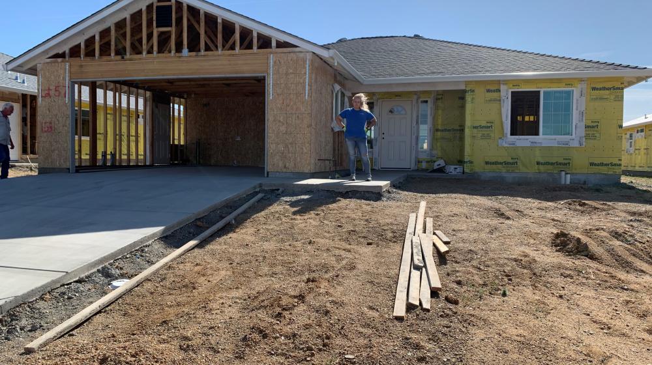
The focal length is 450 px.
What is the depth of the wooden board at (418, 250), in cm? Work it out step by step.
Opposite edges: (416, 236), (418, 269)
True span ≈ 35.2 cm
Span in the image = √((418 - 416)² + (269 - 236)²) = 33 px
Depth = focal length × true span / span in the image = 450 × 35.2 / 33 = 480.0 cm
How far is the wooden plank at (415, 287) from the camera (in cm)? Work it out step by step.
Opposite edges: (415, 269), (413, 306)
True span ≈ 31.8 cm
Span in the image = √((415 - 413)² + (306 - 269)²) = 37 px
Depth = focal length × true span / span in the image = 450 × 31.8 / 37 = 386.8 cm
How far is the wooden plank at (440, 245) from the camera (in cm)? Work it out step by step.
Opposite edges: (431, 236), (448, 253)
True span ≈ 26.7 cm
Span in the image = √((448 - 431)² + (253 - 236)²) = 24 px
Depth = focal length × true span / span in the image = 450 × 26.7 / 24 = 500.6 cm
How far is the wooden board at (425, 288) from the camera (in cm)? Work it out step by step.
Opposite edges: (423, 267), (423, 309)
True span ≈ 35.3 cm
Span in the image = 309 - 267 = 42 px
Depth = focal length × true span / span in the image = 450 × 35.3 / 42 = 378.2 cm
